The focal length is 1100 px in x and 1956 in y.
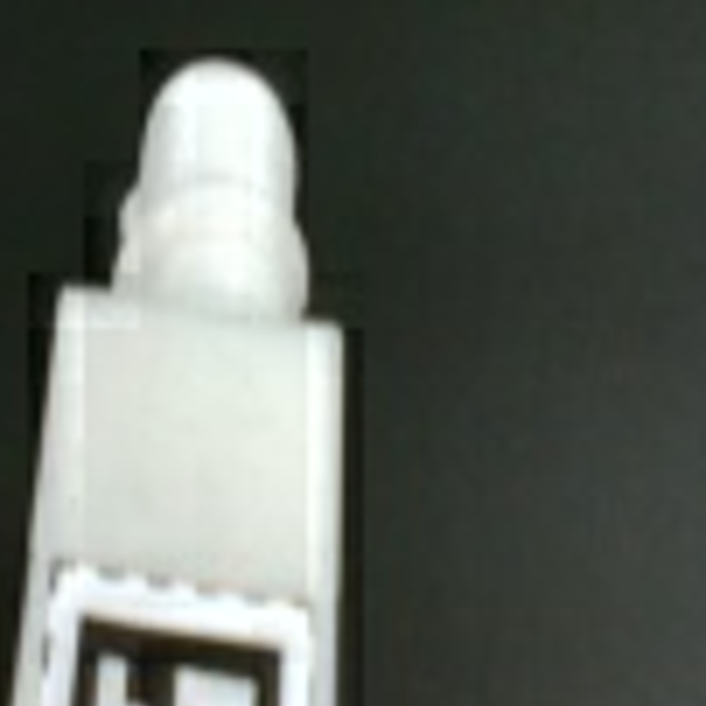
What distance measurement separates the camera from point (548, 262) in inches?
6.61

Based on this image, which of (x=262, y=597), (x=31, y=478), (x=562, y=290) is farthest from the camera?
(x=562, y=290)

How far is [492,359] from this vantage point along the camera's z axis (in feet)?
0.527

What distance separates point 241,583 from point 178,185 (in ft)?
0.128

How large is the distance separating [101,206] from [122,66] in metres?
0.016

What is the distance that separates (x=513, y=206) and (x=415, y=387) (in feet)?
0.083

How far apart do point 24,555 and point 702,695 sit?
0.087m

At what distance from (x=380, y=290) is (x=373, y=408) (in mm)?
12

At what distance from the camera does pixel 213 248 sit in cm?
13.2

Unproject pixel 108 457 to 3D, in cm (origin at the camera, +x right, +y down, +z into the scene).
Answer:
(-2.5, 0.6, 11.2)

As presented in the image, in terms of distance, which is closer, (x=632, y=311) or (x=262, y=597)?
(x=262, y=597)

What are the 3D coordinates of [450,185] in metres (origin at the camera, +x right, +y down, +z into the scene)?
(0.015, -0.014, 0.171)

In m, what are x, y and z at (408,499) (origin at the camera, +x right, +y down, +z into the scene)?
(0.007, 0.011, 0.151)

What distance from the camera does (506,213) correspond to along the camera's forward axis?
170mm

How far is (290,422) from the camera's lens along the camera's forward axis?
116 millimetres

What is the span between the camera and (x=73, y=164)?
16.3 cm

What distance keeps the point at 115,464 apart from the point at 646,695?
0.237ft

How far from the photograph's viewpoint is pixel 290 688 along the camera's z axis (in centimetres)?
10.5

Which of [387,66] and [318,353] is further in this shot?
[387,66]

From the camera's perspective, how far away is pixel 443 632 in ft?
0.476

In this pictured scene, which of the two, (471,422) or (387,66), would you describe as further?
(387,66)

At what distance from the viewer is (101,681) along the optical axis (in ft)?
0.339

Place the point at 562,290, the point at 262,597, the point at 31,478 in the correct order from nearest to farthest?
the point at 262,597 < the point at 31,478 < the point at 562,290
